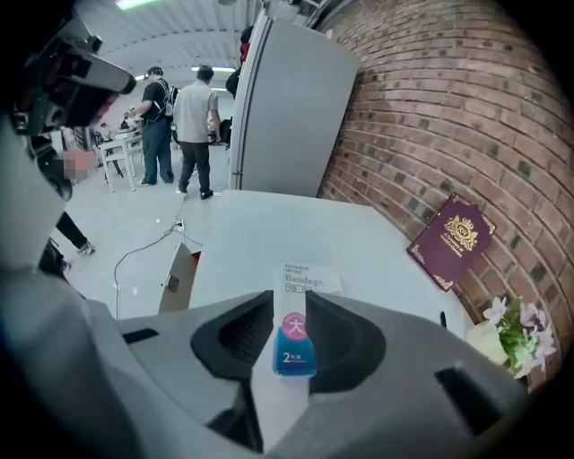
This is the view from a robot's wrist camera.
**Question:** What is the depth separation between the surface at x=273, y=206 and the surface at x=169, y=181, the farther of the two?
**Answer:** 1346 millimeters

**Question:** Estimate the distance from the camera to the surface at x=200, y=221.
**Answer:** 1260 millimeters

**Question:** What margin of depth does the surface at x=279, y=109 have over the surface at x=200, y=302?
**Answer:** 383 millimeters

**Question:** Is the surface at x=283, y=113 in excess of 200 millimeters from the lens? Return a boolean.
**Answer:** True

